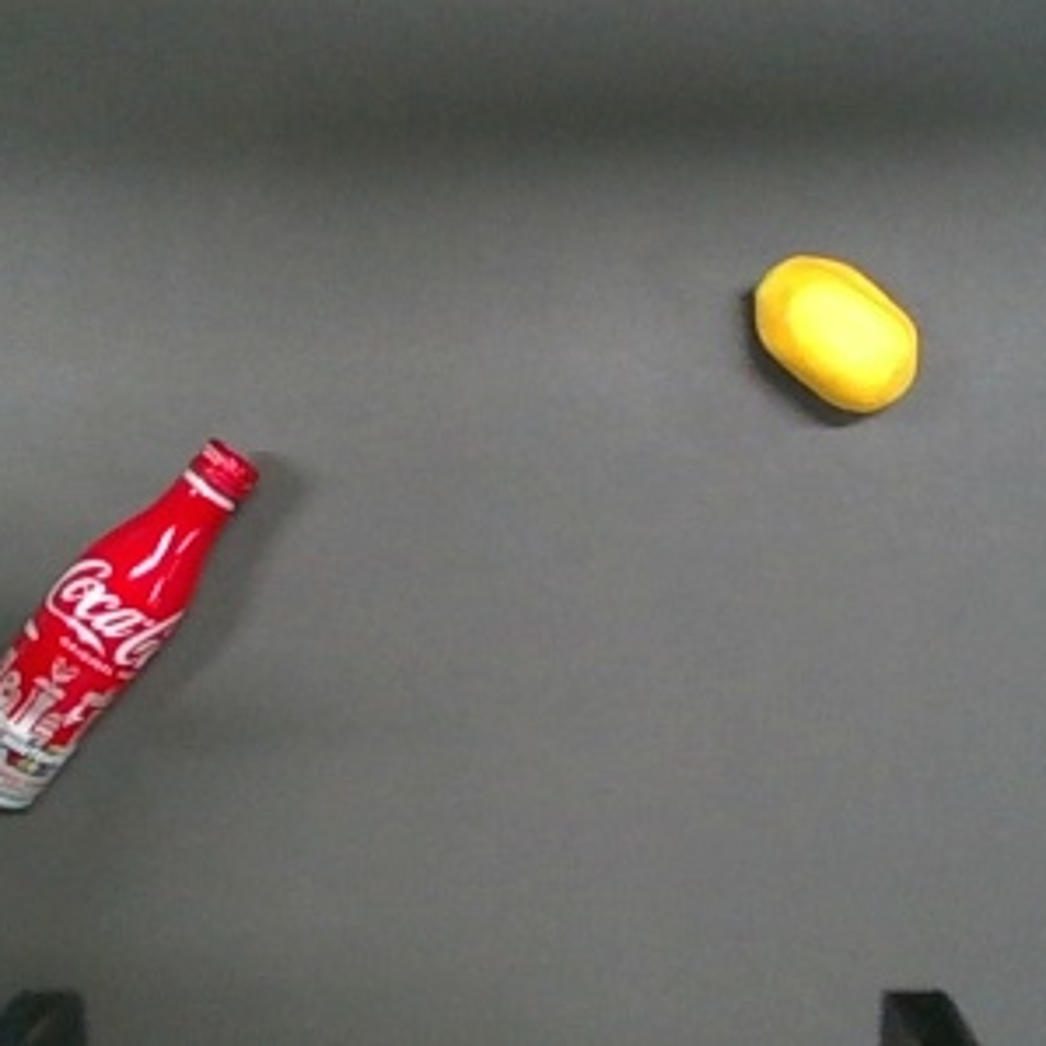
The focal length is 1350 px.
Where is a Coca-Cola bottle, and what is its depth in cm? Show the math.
Position in the image: (113, 606)
Opposite edges: (58, 584), (149, 660)
Apparent size = √((149 − 58)² + (660 − 584)²) = 119 px
Real size ≈ 5.2 cm
Depth = focal length × real size / apparent size = 1350 × 5.2 / 119 = 59.0 cm
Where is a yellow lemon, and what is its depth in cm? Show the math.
Position in the image: (830, 323)
Opposite edges: (771, 274), (902, 390)
Apparent size = √((902 − 771)² + (390 − 274)²) = 175 px
Real size ≈ 7.9 cm
Depth = focal length × real size / apparent size = 1350 × 7.9 / 175 = 60.9 cm
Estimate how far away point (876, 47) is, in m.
0.644
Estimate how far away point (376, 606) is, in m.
0.644
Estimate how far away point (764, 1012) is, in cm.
65.1
